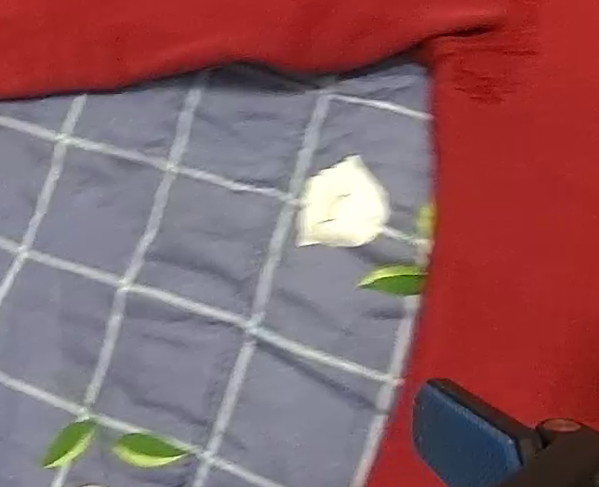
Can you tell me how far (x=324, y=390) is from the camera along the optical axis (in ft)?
1.09

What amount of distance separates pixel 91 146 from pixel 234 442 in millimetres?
183

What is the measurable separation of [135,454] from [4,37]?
26.8 centimetres

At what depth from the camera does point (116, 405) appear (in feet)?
1.10

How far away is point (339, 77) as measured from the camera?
0.38 metres

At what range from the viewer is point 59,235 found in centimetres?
36.4

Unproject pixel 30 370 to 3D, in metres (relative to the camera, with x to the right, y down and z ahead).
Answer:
(-0.140, 0.068, 0.341)

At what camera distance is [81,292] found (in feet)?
1.16

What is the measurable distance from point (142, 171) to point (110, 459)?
155 millimetres

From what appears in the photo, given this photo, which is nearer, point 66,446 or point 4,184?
point 66,446

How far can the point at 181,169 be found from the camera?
370mm

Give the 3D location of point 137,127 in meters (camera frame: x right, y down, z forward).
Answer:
(-0.091, -0.065, 0.379)

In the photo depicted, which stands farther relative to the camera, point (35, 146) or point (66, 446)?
point (35, 146)

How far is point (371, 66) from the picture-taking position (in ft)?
1.24

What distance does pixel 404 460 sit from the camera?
1.018 feet

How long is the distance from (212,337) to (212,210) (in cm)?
6.7
